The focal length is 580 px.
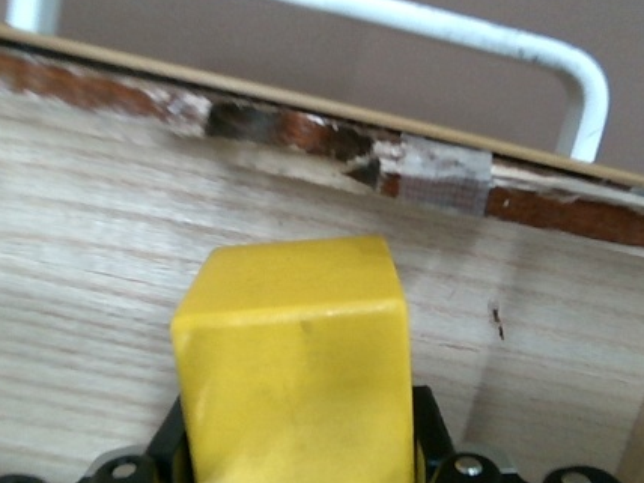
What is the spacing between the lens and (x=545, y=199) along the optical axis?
0.421ft

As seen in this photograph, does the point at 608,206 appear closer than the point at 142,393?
Yes

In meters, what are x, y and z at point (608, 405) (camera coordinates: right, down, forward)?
(0.109, 0.062, 0.220)

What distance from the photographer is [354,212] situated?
0.644 feet

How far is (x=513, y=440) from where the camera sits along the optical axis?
0.23 m

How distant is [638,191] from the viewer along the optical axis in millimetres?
133

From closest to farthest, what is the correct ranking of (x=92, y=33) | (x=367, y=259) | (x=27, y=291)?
(x=367, y=259) < (x=27, y=291) < (x=92, y=33)

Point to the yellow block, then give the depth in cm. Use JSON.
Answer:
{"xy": [295, 372], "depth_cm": 12.4}

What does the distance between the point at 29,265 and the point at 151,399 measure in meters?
0.06

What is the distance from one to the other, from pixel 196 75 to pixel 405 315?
8.0 centimetres

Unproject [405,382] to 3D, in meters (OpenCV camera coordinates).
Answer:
(0.018, 0.030, 0.125)

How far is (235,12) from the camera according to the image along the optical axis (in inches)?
11.39

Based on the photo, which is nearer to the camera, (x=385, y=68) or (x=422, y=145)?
(x=422, y=145)

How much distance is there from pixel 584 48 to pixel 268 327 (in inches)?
10.13

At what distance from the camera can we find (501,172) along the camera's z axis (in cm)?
13.0

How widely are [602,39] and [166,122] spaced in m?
0.26

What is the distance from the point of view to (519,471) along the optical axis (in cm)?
22.8

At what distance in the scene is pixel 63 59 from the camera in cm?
13.7
